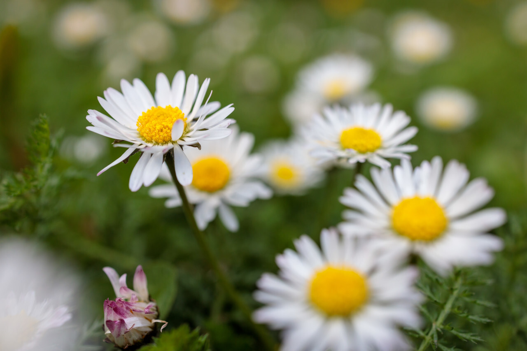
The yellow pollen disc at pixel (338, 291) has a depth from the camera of 3 inches.
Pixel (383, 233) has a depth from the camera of 3 inches.
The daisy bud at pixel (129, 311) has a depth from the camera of 3 inches.
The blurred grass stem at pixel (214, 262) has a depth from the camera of 4 inches.
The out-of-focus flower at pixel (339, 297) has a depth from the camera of 3 inches.
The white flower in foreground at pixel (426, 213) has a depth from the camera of 3 inches.
